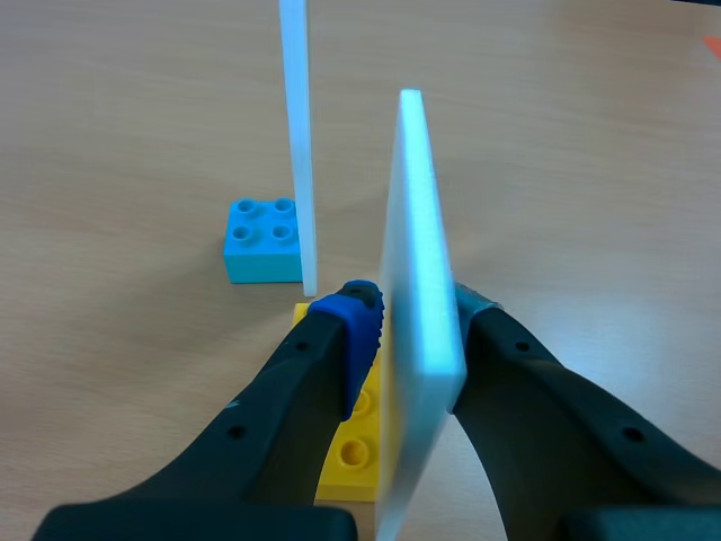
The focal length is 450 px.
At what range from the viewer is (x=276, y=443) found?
6.6 cm

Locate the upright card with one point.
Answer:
(419,237)

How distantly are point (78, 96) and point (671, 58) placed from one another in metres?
0.446

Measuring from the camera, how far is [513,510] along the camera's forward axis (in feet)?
0.280

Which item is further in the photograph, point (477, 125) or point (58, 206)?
point (477, 125)

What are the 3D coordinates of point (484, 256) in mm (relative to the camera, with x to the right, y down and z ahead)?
(57, -11, 210)

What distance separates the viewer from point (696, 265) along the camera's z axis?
0.711 ft

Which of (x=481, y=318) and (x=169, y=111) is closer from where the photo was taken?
(x=481, y=318)

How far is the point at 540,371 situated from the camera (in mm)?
80

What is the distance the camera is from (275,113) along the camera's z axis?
27.0cm

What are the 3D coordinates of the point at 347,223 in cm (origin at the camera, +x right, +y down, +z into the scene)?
(-0.8, -2.7, 21.6)

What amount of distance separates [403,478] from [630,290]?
0.520 feet

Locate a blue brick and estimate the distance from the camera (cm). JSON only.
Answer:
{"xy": [257, 239], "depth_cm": 17.1}

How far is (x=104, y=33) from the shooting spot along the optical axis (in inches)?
12.47

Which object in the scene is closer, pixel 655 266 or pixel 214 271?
pixel 214 271

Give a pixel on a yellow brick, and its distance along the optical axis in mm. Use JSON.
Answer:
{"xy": [352, 452], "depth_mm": 130}

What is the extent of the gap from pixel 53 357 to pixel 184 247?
6.6 cm

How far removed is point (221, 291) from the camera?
18.6cm

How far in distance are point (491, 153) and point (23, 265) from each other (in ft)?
0.795

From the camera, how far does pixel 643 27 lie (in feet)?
1.309
